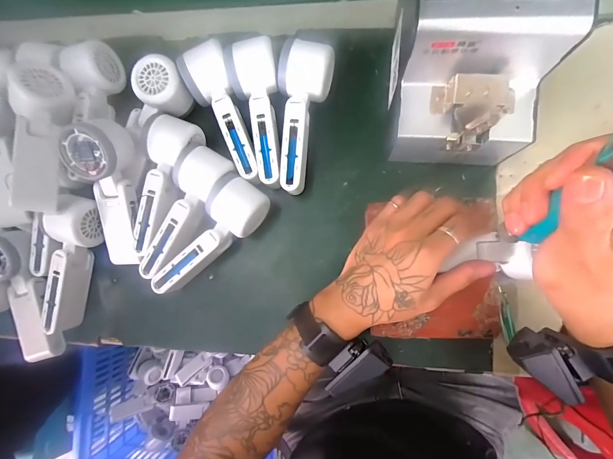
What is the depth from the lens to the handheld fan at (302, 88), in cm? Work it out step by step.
Edges: (311, 41), (286, 191)
True size across the line of sight ≈ 17.4 cm
Size in the image = √((311 − 286)² + (191 − 41)²) = 152 px
Focal length ≈ 310 px
Distance from the camera = focal length × true size / size in the image = 310 × 17.4 / 152 = 35.5 cm
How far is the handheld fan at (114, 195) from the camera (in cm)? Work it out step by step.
Edges: (68, 125), (137, 264)
True size across the line of sight ≈ 18.0 cm
Size in the image = √((137 − 68)² + (264 − 125)²) = 155 px
Distance from the camera = focal length × true size / size in the image = 310 × 18.0 / 155 = 36.0 cm
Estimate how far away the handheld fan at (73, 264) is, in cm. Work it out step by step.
Edges: (70, 194), (70, 329)
True size across the line of sight ≈ 16.4 cm
Size in the image = 329 − 194 = 135 px
Distance from the camera = focal length × true size / size in the image = 310 × 16.4 / 135 = 37.7 cm
